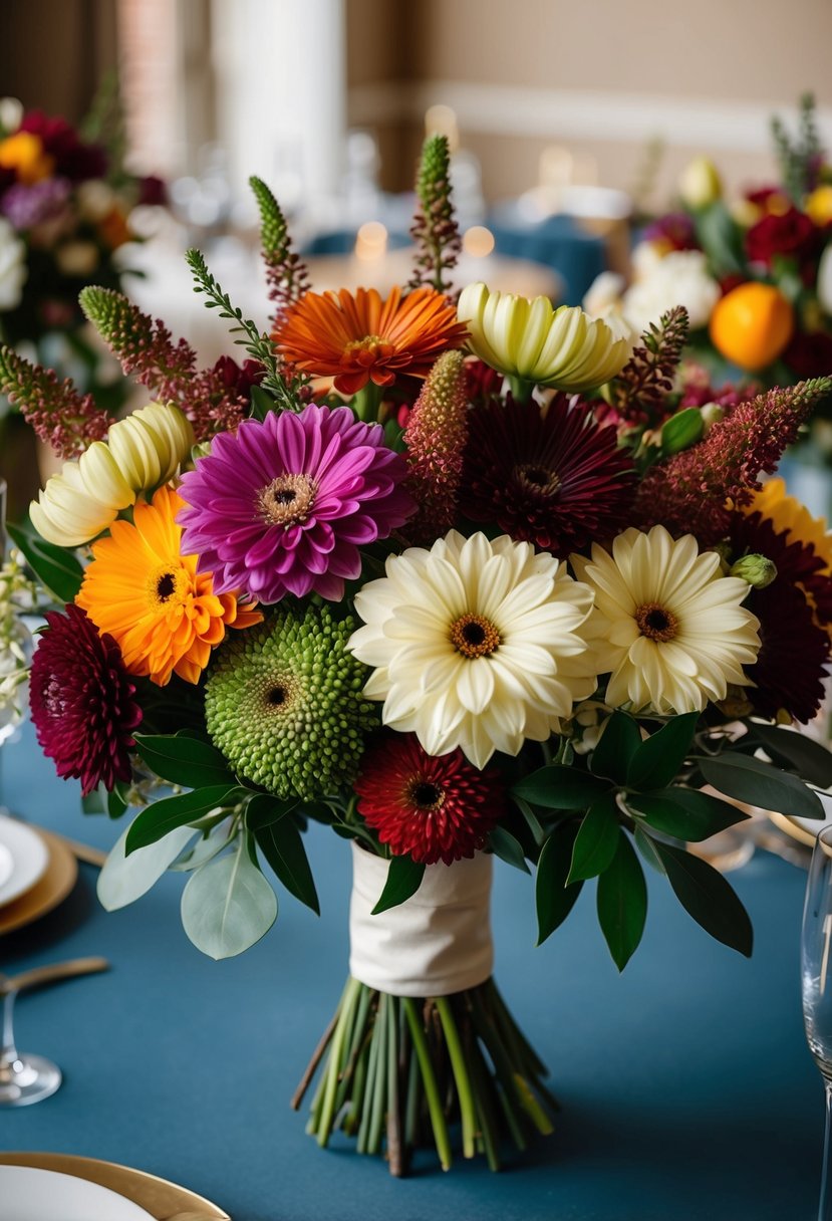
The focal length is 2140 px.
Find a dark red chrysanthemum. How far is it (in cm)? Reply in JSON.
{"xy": [83, 700], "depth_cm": 91.5}
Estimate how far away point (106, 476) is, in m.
0.934
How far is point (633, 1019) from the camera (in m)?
1.169
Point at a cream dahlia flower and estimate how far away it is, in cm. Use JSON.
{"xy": [475, 645], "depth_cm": 88.8}
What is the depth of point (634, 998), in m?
1.189
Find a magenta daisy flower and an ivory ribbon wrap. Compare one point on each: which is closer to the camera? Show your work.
Magenta daisy flower: pixel (292, 503), depth: about 88.4 cm
Ivory ribbon wrap: pixel (423, 928), depth: about 101.8 cm
Depths: 88.4 < 101.8
Closer to the camera: magenta daisy flower
